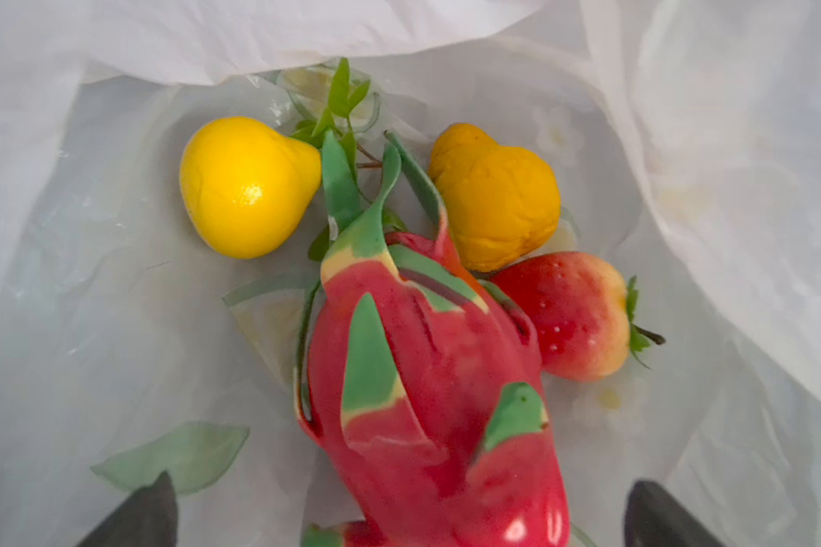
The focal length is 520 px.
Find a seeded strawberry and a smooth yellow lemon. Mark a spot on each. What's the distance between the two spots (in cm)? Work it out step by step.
Seeded strawberry: pixel (570, 314), depth: about 24.4 cm
Smooth yellow lemon: pixel (245, 186), depth: about 22.4 cm
Difference in the image plane: about 15.6 cm
Depth difference = 24.4 - 22.4 = 2.0 cm
Straight-line distance = sqrt(difference in the image plane^2 + depth difference^2) = sqrt(15.6^2 + 2.0^2) = 15.7 cm
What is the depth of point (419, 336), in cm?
17.2
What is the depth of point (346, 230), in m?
0.207
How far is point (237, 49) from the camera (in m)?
0.143
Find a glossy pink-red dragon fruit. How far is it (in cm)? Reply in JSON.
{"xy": [429, 407], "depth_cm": 16.3}
